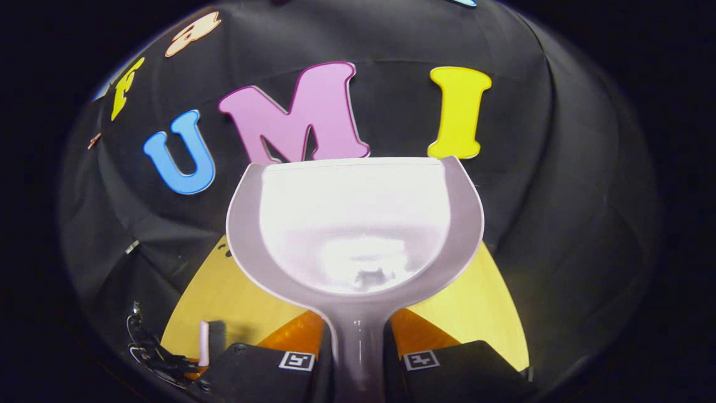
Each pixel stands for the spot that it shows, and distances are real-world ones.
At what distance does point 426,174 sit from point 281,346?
19.3cm

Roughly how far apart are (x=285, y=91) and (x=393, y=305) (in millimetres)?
405

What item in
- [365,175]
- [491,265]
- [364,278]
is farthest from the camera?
[491,265]

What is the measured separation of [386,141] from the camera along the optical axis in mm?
376

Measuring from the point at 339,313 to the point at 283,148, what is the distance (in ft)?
1.257

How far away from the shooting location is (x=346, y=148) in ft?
1.298

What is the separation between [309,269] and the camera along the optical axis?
0.152m

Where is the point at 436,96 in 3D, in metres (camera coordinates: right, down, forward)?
(0.143, -0.222, 0.305)

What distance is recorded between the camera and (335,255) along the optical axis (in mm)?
158

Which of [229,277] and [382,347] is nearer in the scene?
[382,347]

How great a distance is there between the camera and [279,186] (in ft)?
0.616

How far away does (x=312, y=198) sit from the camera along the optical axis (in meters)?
0.182

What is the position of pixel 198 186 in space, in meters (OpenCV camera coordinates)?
(-0.460, -0.058, 0.448)

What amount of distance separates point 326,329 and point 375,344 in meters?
0.030

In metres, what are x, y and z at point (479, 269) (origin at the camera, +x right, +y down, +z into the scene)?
(0.314, 0.192, 0.425)

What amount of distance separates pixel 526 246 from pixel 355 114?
571 millimetres

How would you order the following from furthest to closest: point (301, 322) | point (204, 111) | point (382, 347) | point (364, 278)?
point (204, 111)
point (364, 278)
point (301, 322)
point (382, 347)

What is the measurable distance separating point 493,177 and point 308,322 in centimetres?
48.4

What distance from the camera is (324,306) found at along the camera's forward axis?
0.380 ft

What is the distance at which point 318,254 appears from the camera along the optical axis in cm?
15.9

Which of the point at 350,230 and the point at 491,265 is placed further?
the point at 491,265

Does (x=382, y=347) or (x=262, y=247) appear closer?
(x=382, y=347)

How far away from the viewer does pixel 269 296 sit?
45.2cm
